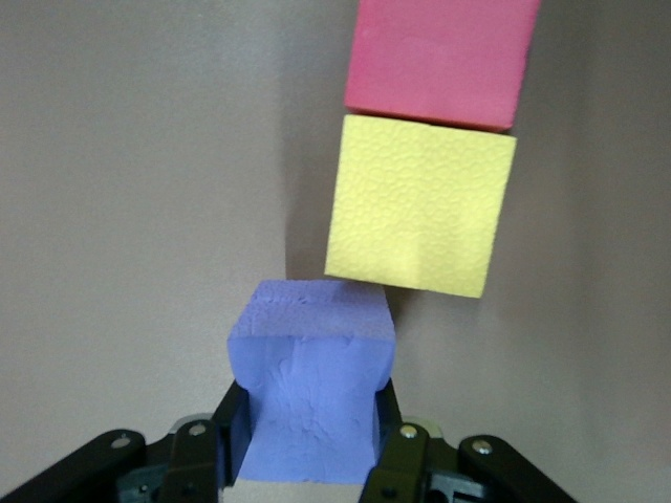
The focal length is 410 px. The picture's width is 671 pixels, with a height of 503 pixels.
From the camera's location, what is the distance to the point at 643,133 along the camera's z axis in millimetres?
196

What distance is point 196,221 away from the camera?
0.212m

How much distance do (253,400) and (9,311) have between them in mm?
179

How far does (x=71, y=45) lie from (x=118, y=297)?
0.127m

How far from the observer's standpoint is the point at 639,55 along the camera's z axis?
7.39 inches

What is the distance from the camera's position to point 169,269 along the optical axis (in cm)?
21.8

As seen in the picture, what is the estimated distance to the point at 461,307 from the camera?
220mm

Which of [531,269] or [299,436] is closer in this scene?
[299,436]

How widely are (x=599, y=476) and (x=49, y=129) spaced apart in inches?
14.30

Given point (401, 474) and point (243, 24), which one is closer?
point (401, 474)

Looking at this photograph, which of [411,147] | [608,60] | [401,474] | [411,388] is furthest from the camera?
[411,388]

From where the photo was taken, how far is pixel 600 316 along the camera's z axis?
8.64 inches

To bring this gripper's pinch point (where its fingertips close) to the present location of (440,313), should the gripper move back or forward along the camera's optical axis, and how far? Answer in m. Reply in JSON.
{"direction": "forward", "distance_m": 0.057}

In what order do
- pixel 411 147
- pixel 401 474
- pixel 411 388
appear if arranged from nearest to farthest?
pixel 401 474 < pixel 411 147 < pixel 411 388

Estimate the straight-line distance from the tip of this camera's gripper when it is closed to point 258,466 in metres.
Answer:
0.030

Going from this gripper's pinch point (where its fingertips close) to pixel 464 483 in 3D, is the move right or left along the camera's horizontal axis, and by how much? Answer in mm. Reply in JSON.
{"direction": "right", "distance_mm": 42}

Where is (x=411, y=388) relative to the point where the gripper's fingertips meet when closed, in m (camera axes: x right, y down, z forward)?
(0.052, 0.014, 0.069)

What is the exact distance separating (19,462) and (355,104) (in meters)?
0.294

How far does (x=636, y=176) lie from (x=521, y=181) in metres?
0.057

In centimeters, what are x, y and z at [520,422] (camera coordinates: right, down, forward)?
(10.7, 9.8, 23.7)

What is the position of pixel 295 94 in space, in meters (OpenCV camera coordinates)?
(-0.021, -0.078, 0.196)

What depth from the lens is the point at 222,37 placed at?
19.0 cm

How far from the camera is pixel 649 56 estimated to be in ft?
0.616

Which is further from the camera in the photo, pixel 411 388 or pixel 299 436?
pixel 411 388

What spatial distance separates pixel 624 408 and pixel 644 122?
15.8cm

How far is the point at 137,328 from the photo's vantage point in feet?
0.746

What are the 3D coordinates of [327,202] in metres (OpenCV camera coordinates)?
(-0.006, -0.027, 0.208)
